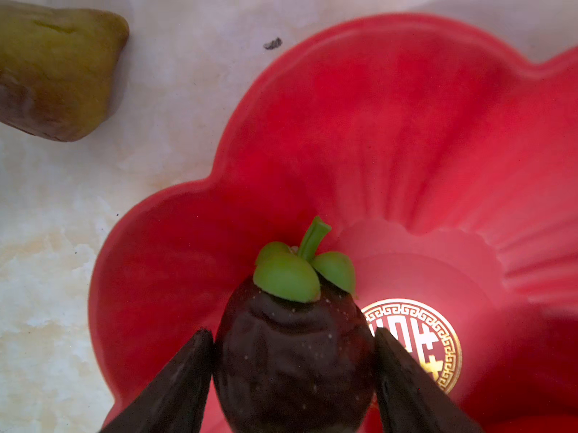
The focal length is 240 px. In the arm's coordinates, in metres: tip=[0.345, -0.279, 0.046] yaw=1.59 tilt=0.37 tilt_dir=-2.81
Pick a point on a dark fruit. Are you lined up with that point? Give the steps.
Dark fruit: pixel (294, 377)
Where the gripper would land: (288, 344)
Gap right in the image ≈ 0.005 m
Gap up in the image ≈ 0.006 m (measured parallel to the ground, though from here the point appears below the landing spot)
Image right, in the arm's axes = (cos(yaw), sin(yaw)) = (cos(1.59), sin(1.59)) = (-0.019, 1.000)
Image up, in the arm's axes = (-sin(yaw), cos(yaw)) = (-1.000, -0.019)
Move = gap right × image right + gap up × image up = 0.005 × (-0.019, 1.000) + 0.006 × (-1.000, -0.019) = (-0.006, 0.005) m
New position = tip + move = (0.345, -0.279) + (-0.006, 0.005) = (0.339, -0.274) m
Length of the move = √((-0.006)² + 0.005²) = 0.008 m
Lined up (within 0.02 m)? 0.008 < 0.02, so yes
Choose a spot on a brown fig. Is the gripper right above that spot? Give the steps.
Brown fig: pixel (33, 71)
Where the gripper would land: (288, 344)
Gap right in the image ≈ -0.089 m
Gap up in the image ≈ 0.097 m
Image right, in the arm's axes = (cos(yaw), sin(yaw)) = (cos(1.59), sin(1.59)) = (-0.019, 1.000)
Image up, in the arm's axes = (-sin(yaw), cos(yaw)) = (-1.000, -0.019)
Move = gap right × image right + gap up × image up = -0.089 × (-0.019, 1.000) + 0.097 × (-1.000, -0.019) = (-0.095, -0.091) m
New position = tip + move = (0.345, -0.279) + (-0.095, -0.091) = (0.250, -0.370) m
Length of the move = √((-0.095)² + (-0.091)²) = 0.132 m
Lined up (within 0.02 m)? 0.132 ≥ 0.02, so no
